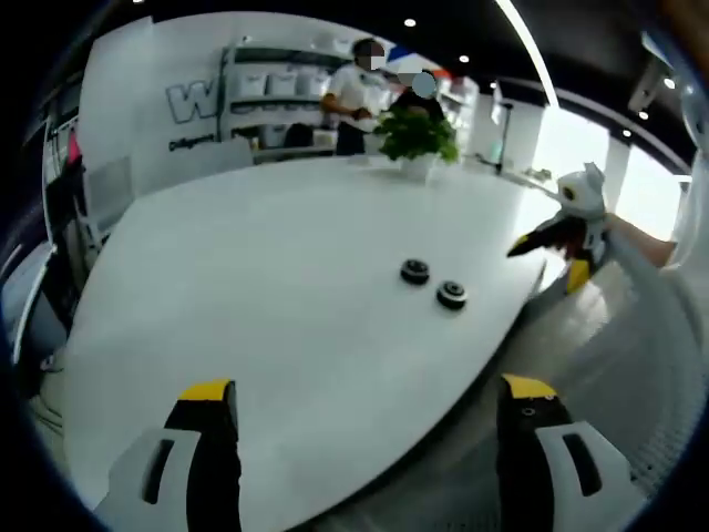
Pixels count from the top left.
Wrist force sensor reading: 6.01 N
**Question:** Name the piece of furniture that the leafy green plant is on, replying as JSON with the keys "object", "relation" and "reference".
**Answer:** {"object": "green plant", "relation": "on", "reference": "white table"}

**Question:** How far does the surface at (331, 218) sit from the potted plant located at (415, 133)?
**Answer:** Close to 57.4 centimeters.

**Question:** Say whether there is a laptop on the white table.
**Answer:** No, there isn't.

**Question:** From this vantage point, how far off is the surface at (398, 458)?
**Answer:** Roughly 14.2 centimeters.

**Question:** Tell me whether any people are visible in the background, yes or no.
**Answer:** Yes, there are.

**Question:** Find the real distance, not the image one, between the surface at (363, 290) and the surface at (295, 102).
**Answer:** ~239.4 centimeters

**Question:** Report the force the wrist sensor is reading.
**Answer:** 6.01 N

**Question:** Which is the more faraway one, the surface at (331, 284) or the potted plant located at (415, 133)?
**Answer:** The potted plant located at (415, 133) is the more distant one.

